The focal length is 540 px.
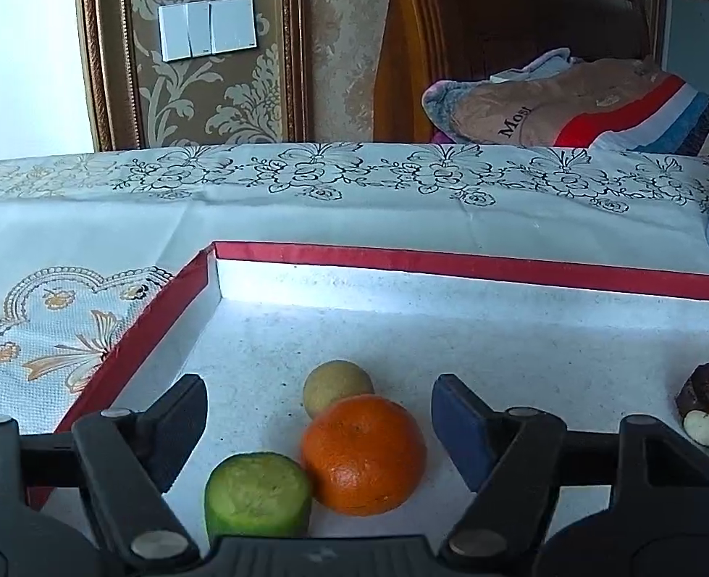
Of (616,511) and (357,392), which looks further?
(357,392)

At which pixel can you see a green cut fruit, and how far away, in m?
[258,496], 0.154 m

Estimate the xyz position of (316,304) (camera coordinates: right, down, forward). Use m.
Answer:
(-0.020, 0.008, 0.285)

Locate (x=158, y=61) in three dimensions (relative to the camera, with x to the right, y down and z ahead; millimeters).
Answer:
(-300, -348, 746)

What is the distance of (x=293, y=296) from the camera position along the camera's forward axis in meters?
0.284

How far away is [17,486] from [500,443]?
8.9cm

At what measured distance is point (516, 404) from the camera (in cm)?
22.7

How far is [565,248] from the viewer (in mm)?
352

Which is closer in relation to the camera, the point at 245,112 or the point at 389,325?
the point at 389,325

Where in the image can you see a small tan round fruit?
(335,385)

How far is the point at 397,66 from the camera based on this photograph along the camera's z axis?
108.1 cm

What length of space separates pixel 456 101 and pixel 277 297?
85.9cm

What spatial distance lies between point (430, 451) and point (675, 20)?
370.8 cm

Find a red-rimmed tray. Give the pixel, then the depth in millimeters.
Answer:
(471,267), 272 millimeters

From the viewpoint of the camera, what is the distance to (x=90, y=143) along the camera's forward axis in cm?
73.3

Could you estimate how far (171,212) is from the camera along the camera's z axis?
386 millimetres

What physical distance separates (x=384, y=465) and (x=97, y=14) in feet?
2.447

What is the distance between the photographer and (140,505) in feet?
0.224

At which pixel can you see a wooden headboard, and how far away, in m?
[507, 3], 1.232 m

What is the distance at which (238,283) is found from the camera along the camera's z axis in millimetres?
284

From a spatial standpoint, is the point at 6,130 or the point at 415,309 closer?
the point at 415,309
